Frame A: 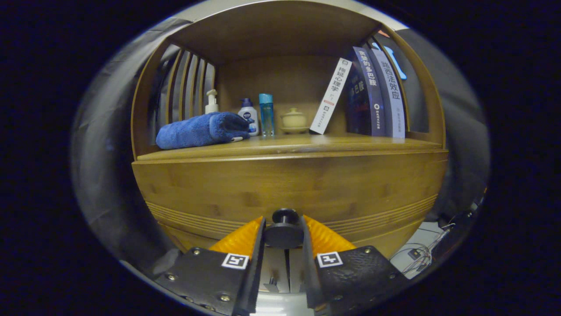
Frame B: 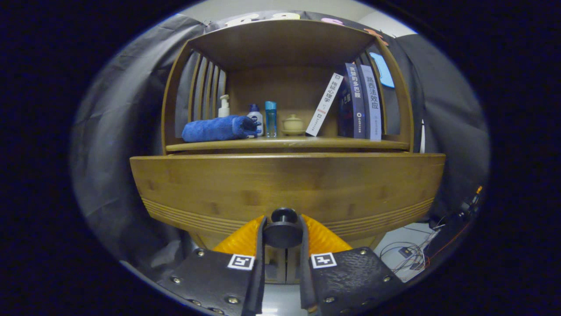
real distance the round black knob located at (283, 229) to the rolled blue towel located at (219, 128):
26.3cm
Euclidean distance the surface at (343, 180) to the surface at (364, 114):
28.7cm
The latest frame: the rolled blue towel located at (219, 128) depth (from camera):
27.6cm
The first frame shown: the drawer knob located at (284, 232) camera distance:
11.1cm
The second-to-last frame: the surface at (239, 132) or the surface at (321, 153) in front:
The surface at (321, 153)
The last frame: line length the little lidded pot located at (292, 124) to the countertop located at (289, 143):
24.5cm
